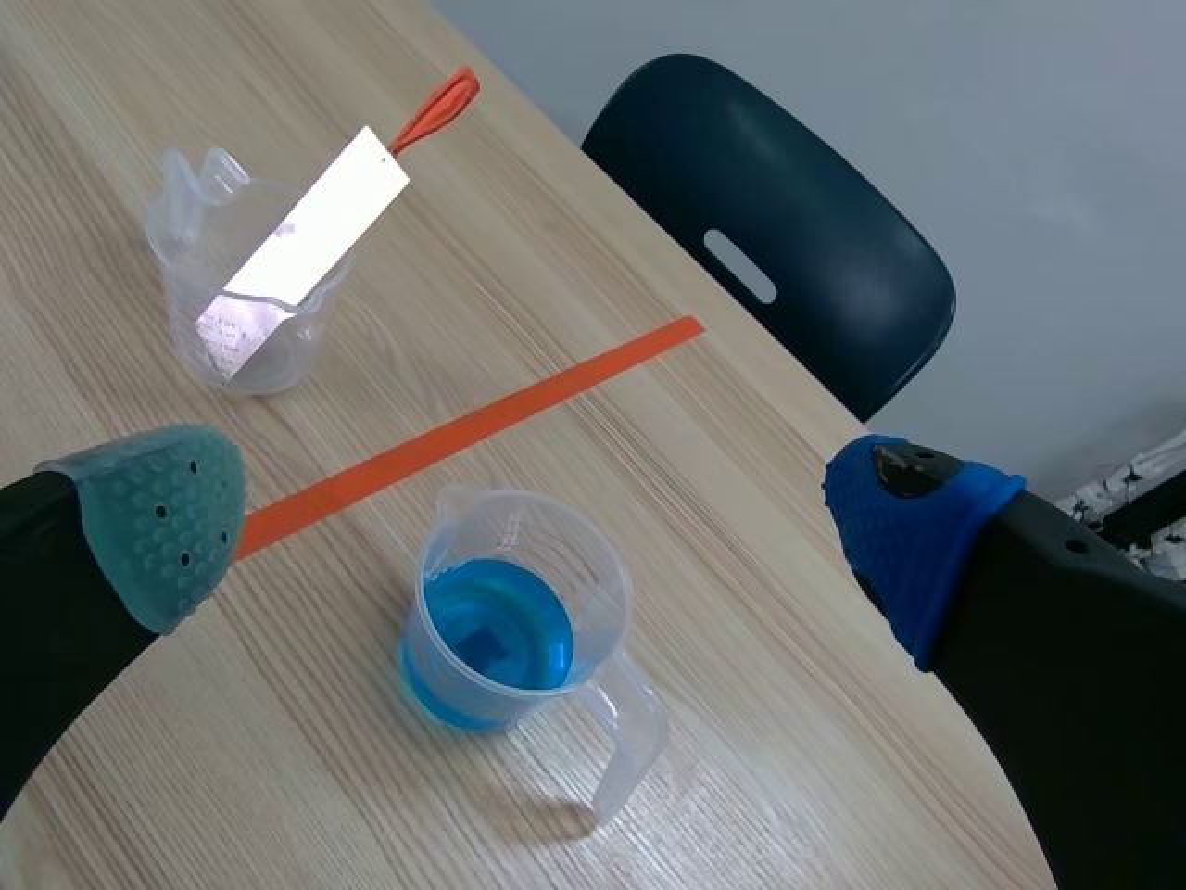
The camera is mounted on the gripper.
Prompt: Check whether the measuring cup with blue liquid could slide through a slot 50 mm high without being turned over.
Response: nope

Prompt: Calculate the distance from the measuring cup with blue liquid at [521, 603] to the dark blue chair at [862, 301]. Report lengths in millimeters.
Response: 499

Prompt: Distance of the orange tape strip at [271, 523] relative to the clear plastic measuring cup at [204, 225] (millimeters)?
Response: 160

